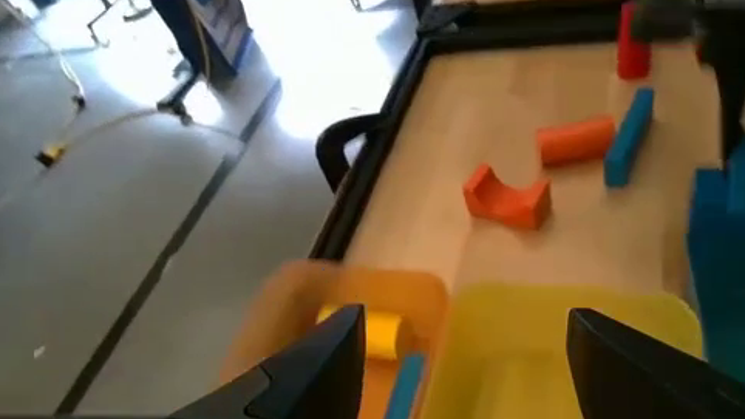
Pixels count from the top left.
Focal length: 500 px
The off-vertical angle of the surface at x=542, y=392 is 89 deg.
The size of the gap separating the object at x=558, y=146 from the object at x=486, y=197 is 0.037 meters.
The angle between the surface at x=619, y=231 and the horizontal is 0 deg.
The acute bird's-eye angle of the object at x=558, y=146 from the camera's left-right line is 3 deg.
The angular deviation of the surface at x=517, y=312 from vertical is 8 deg.
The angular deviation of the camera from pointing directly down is 46 deg.
